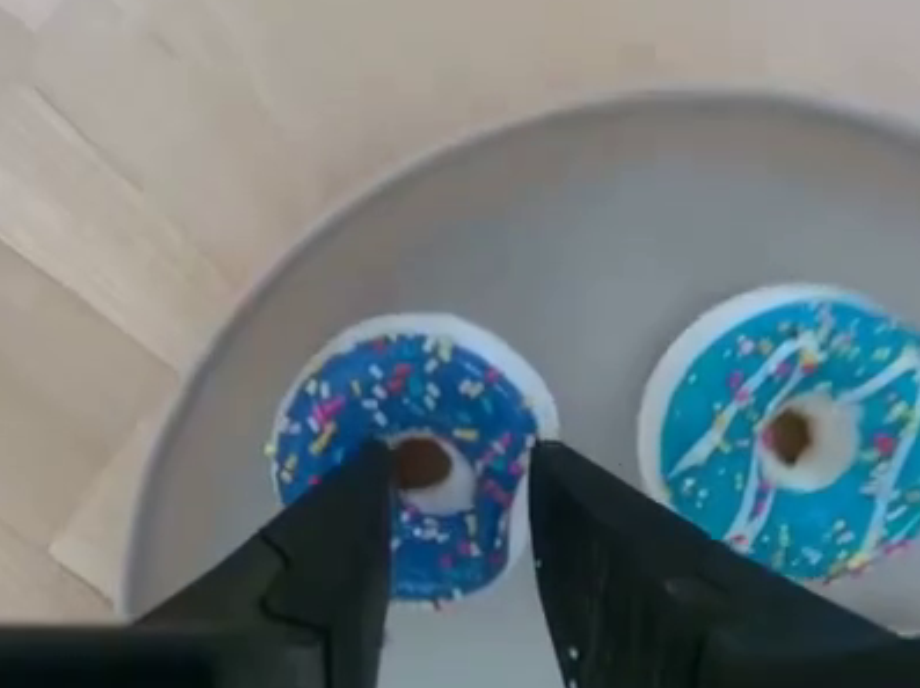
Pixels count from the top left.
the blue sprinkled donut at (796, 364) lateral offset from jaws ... right: 0.052 m
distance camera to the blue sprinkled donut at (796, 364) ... 0.117 m
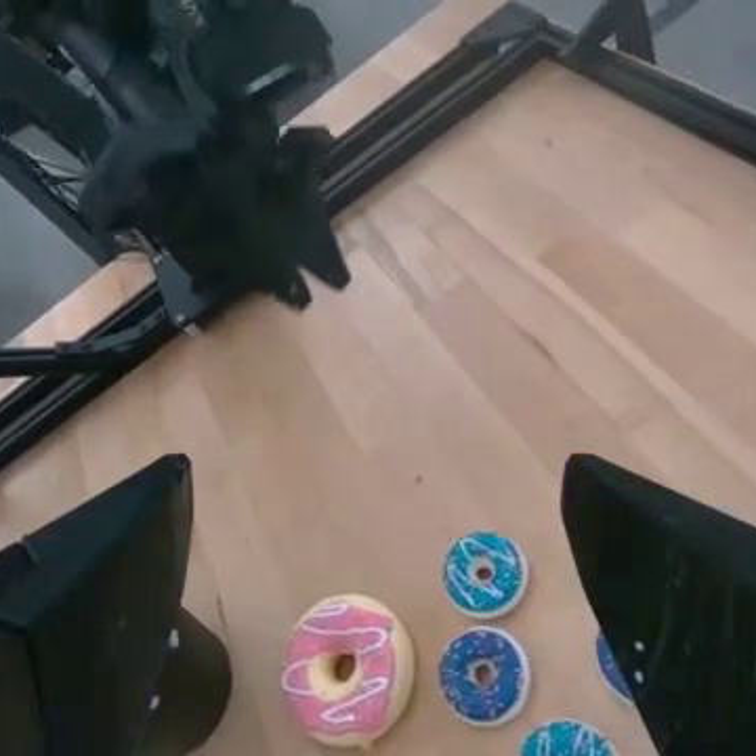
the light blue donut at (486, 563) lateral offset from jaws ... right: 0.083 m
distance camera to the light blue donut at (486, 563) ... 0.399 m
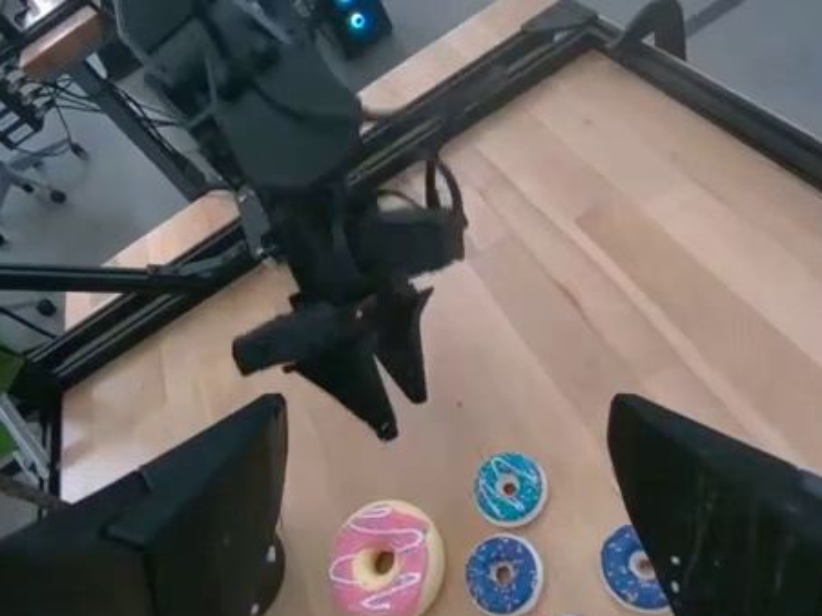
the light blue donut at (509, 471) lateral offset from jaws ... right: 0.061 m
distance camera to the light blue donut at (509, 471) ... 0.402 m
